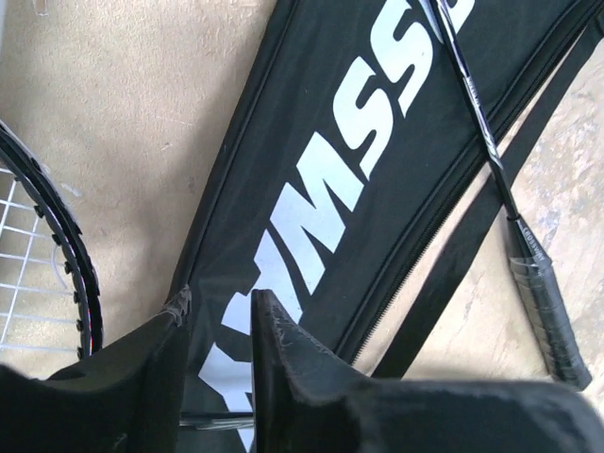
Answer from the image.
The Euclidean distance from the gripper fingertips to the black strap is 20 centimeters.
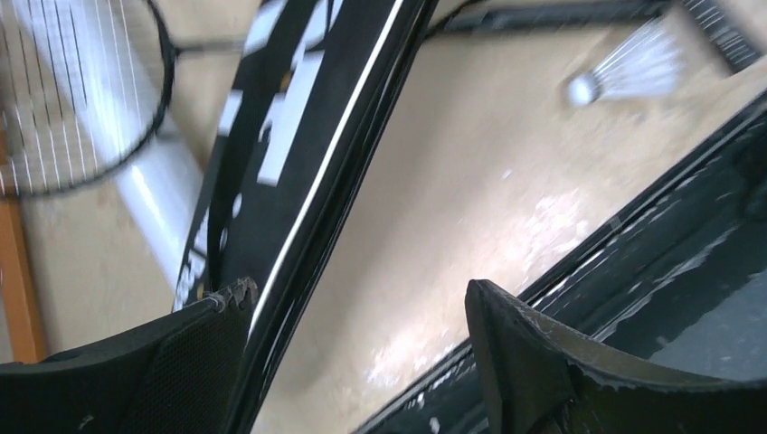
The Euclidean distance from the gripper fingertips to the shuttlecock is 31 centimeters.
